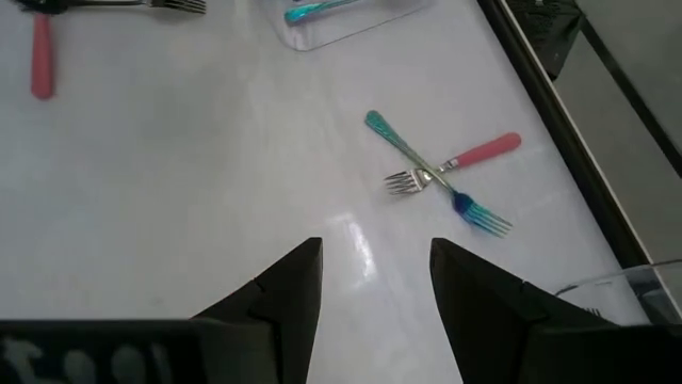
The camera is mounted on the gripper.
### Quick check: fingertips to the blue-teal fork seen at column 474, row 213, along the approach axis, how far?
around 0.272 metres

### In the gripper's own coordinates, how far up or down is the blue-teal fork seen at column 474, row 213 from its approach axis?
down: 0.107 metres

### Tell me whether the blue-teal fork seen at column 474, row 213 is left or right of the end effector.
right

